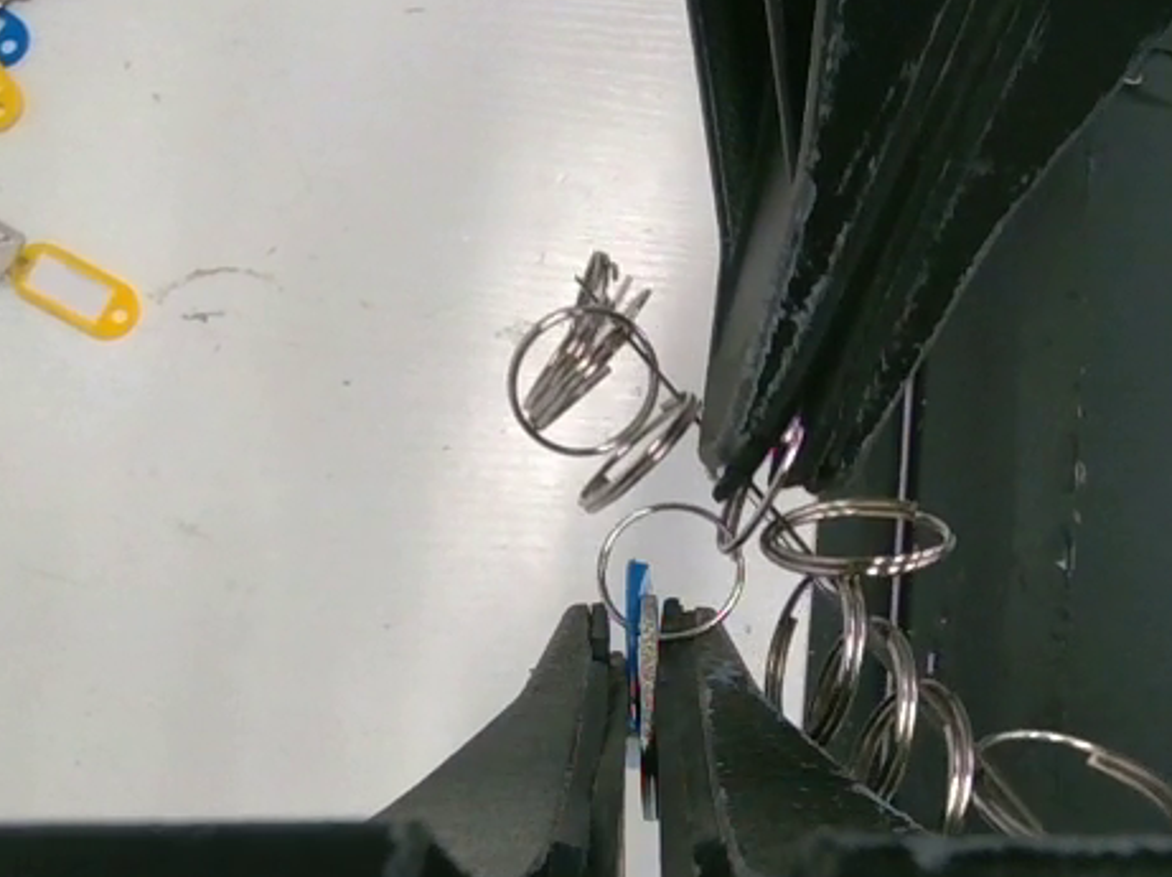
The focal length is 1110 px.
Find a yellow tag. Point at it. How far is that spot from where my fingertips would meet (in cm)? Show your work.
Where the fingertips would meet: at (658, 635), depth ≈ 14.9 cm
Yellow tag: at (59, 283), depth ≈ 39.8 cm
Forward = object depth − fingertip depth = 39.8 − 14.9 = 24.9 cm
Right of the fingertips ≈ -22.0 cm
Down from the fingertips ≈ -9.6 cm
Straight-line distance = √(forward² + right² + down²) = √(24.9² + (-22.0)² + (-9.6)²) = 34.6 cm
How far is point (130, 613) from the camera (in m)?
0.391
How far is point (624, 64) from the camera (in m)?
0.421
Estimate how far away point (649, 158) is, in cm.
41.8
